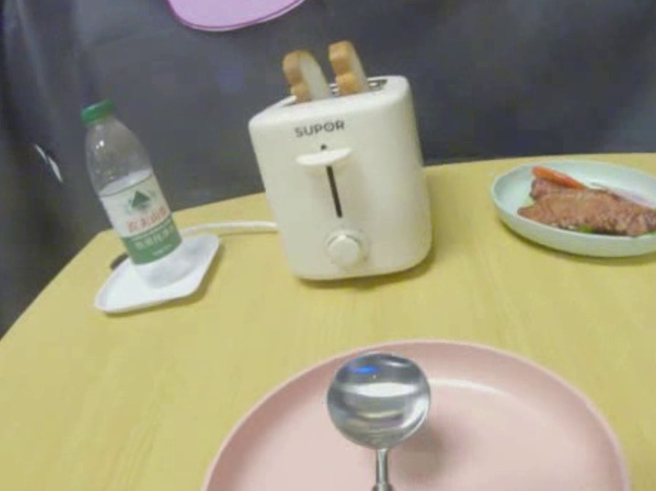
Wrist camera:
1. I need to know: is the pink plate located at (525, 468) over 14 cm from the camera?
Yes.
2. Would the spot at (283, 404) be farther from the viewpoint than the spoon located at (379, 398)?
Yes.
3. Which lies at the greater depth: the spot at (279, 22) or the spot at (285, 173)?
spot at (279, 22)
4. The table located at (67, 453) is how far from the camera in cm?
28.6
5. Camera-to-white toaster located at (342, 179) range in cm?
35.4
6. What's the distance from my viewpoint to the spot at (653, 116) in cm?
61.0
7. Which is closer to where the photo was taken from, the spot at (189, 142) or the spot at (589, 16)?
spot at (589, 16)
